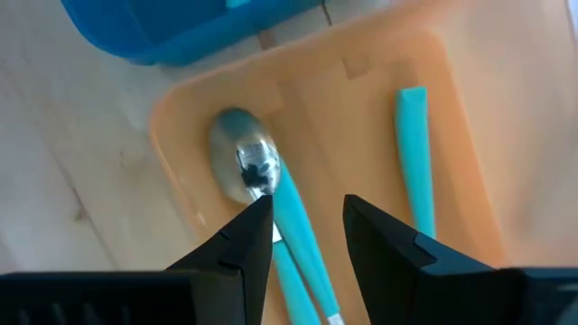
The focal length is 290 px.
Input: distance from point 190,199 to point 108,94 (mm)? Leave out the unit.
Output: 74
Input: What's farther from the viewpoint: point 358,210 or point 108,94?
Output: point 108,94
Input: i need the depth for point 518,44
Answer in mm. Leave out the unit.
Output: 199
Input: depth from camera for point 510,83
Answer in mm. Leave out the unit.
Output: 201
Input: Need depth of point 292,103 from the camera. Answer in mm. Leave out the unit.
Output: 180
